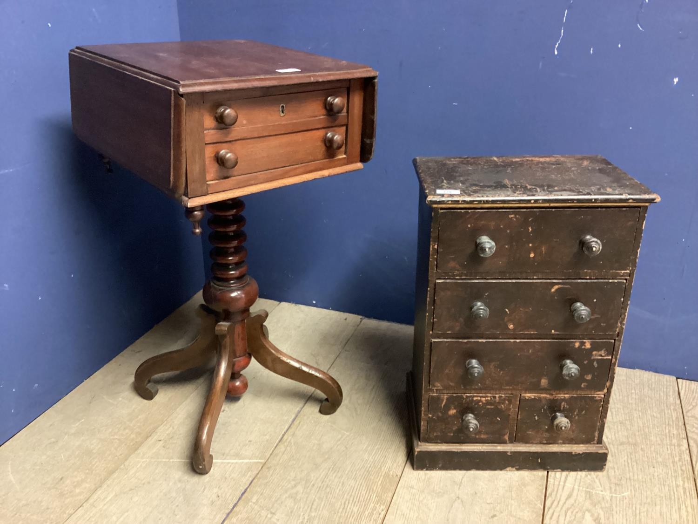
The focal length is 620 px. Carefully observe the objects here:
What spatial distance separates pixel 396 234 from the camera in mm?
1867

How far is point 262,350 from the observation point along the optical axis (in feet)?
5.14

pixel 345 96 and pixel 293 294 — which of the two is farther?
pixel 293 294

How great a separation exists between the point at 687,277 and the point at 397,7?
105 centimetres

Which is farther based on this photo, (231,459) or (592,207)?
(231,459)

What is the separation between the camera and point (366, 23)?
1663 mm

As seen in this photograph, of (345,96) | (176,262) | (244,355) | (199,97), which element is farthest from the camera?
(176,262)

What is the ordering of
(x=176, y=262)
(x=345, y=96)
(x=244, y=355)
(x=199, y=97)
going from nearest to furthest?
(x=199, y=97)
(x=345, y=96)
(x=244, y=355)
(x=176, y=262)

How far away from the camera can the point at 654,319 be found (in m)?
1.71

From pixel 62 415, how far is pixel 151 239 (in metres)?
0.58

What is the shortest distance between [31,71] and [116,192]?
1.30ft

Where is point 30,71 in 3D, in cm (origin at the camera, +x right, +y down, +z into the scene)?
(-73, -44, 141)

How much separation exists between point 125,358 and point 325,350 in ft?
1.94

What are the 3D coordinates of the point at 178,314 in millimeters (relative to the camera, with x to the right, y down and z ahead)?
(-570, 174, 2057)

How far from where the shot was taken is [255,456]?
145cm

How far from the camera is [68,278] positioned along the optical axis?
1610 mm

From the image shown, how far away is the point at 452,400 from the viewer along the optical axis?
4.47ft

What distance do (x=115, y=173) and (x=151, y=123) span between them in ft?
2.22

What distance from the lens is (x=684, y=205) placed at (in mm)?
1570

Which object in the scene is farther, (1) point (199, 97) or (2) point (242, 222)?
(2) point (242, 222)

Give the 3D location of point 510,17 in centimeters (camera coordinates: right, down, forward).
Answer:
(40, -61, 154)

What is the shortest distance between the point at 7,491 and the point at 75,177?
2.47 ft

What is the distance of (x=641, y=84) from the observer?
4.92ft
